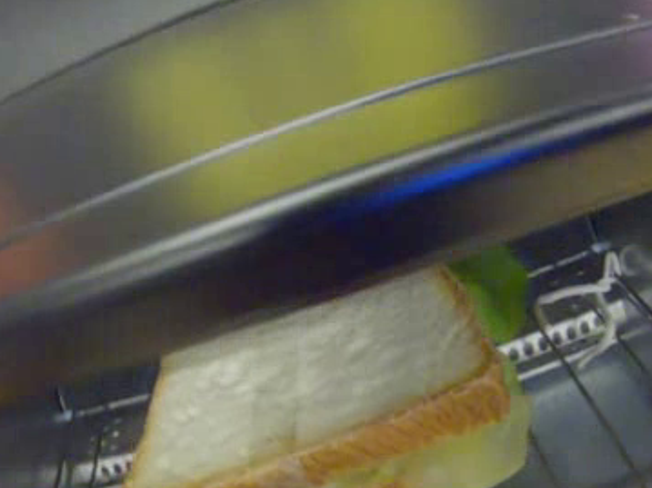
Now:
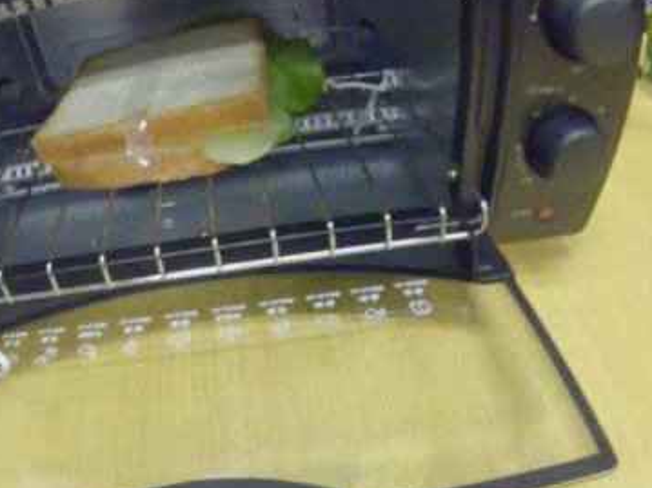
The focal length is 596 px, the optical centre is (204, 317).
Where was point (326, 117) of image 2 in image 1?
[533, 339]
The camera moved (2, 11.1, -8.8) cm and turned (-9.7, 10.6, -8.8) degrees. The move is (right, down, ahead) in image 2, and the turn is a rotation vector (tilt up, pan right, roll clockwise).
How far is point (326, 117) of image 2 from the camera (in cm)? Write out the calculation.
In image 1: (533, 339)
Lens distortion: too large to triangulate
Depth ≈ 31.2 cm
